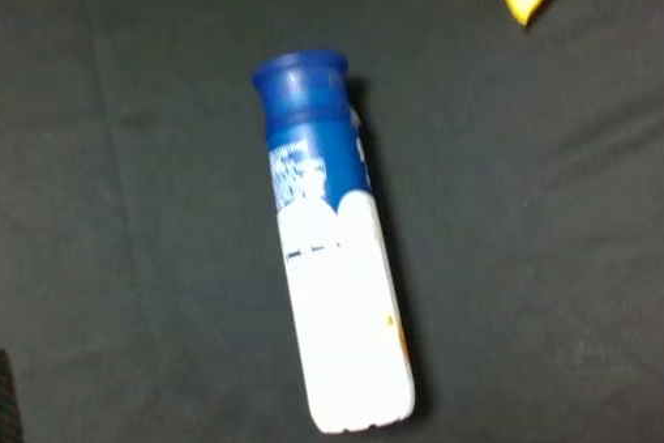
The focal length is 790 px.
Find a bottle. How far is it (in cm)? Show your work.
Pixel: (334, 301)
Edge pixels: (299, 51), (367, 428)
Size in the image = sqrt((367 - 299)^2 + (428 - 51)^2) = 383 px
Physical size ≈ 17.7 cm
Depth = focal length * physical size / size in the image = 790 * 17.7 / 383 = 36.5 cm
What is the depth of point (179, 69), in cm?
42.2
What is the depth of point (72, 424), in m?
0.39
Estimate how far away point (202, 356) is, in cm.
39.9
